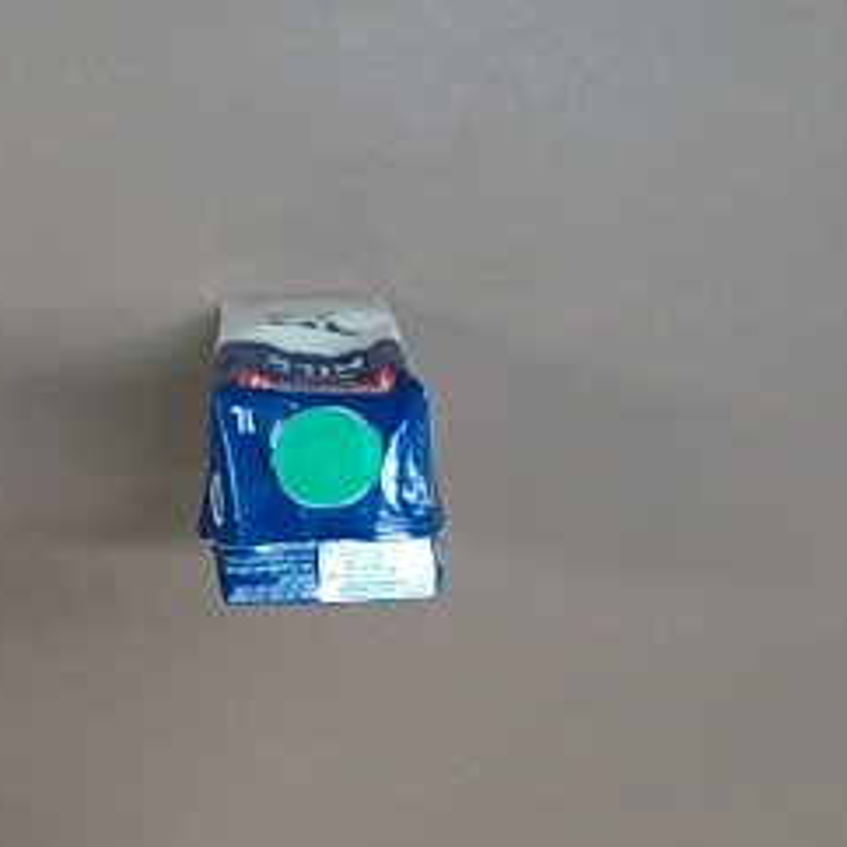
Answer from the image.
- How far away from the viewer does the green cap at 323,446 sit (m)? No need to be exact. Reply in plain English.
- The green cap at 323,446 sits about 0.46 meters away.
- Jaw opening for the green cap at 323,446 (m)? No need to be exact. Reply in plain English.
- Looks like 0.04 meters.
